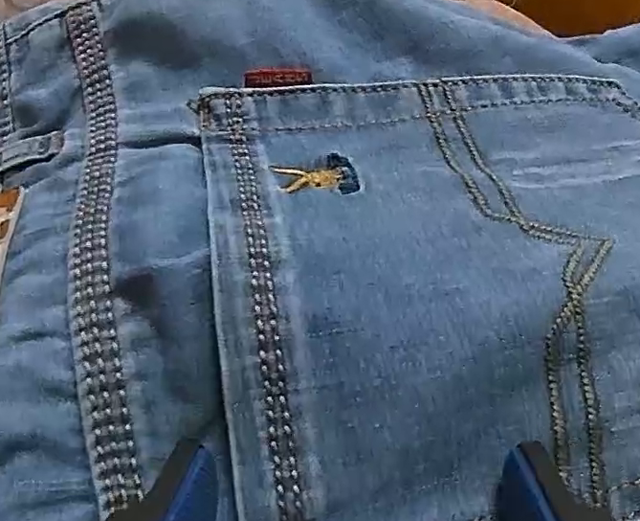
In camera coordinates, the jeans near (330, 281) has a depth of 12 cm.
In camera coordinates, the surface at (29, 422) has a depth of 10 cm.
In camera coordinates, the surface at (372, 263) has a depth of 13 cm.
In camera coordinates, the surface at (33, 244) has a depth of 13 cm.
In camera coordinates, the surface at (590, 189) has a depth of 15 cm.
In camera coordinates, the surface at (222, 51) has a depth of 17 cm.
